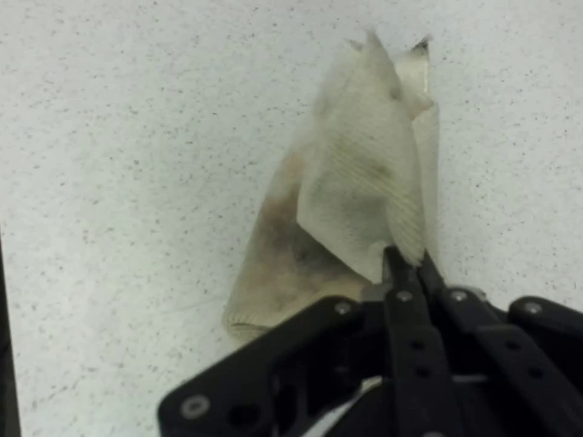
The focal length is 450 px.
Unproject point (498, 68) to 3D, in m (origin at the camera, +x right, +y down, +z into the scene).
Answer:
(0.145, -0.106, 0.304)

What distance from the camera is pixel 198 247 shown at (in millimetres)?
235

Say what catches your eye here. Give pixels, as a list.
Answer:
- towel (355, 182)

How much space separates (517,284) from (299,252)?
0.436 ft

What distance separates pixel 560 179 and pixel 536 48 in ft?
0.34

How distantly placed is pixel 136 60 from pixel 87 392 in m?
0.18

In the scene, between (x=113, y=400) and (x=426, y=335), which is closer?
(x=426, y=335)

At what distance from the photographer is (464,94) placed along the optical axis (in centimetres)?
29.2

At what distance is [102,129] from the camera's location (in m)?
0.25

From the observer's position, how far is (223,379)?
0.311 feet

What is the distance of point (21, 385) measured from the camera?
0.676 ft

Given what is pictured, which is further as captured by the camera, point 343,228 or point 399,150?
point 343,228

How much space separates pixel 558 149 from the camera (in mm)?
290

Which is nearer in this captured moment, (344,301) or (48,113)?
(344,301)

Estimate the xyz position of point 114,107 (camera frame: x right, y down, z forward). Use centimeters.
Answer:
(-9.8, -6.2, 25.4)

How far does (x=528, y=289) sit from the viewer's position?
253mm

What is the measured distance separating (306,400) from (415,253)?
0.07m

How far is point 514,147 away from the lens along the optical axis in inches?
11.21
